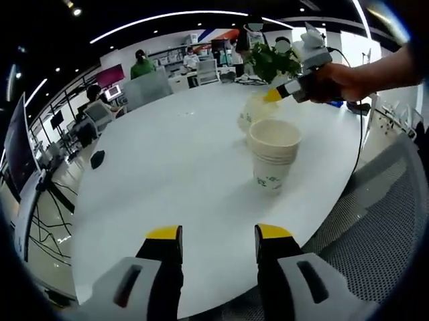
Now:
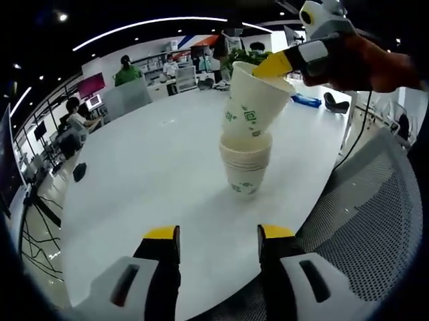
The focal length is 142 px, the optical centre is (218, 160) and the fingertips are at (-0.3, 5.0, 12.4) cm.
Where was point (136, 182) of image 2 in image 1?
[155, 173]
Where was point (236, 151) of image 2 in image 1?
[267, 144]
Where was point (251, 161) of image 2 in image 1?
[279, 155]
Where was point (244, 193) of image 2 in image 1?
[270, 188]
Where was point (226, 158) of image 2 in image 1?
[258, 149]
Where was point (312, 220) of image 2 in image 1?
[329, 219]
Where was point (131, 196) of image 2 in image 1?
[149, 187]
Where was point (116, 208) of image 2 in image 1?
[132, 199]
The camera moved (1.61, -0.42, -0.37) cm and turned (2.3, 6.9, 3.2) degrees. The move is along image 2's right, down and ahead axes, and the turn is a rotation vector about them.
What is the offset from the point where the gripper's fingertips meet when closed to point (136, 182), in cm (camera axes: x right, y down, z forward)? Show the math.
Match in image 1: (155, 173)
Lens distortion: too large to triangulate
Depth by eye: about 30.0 cm
Right of the camera: about -19.8 cm
Down from the camera: about 5.4 cm
From the fingertips = (right, down, depth) - fingertips = (-19.8, 5.4, 30.0) - (-0.3, 5.0, 12.4) = (-19.5, 0.4, 17.6) cm
Would closing now pinch that exact spot? no
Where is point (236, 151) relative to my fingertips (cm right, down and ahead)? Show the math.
Match in image 1: (267, 144)
Lens distortion: too large to triangulate
Depth by eye: about 17.5 cm
Right of the camera = (x - centre x) * depth / focal length = (236 - 218) * 17.5 / 142 = 2.2 cm
Down from the camera = (y - centre y) * depth / focal length = (151 - 160) * 17.5 / 142 = -1.1 cm
From the fingertips = (right, down, depth) - fingertips = (2.2, -1.1, 17.5) - (-0.3, 5.0, 12.4) = (2.5, -6.1, 5.1) cm
Would closing now pinch that exact spot? no
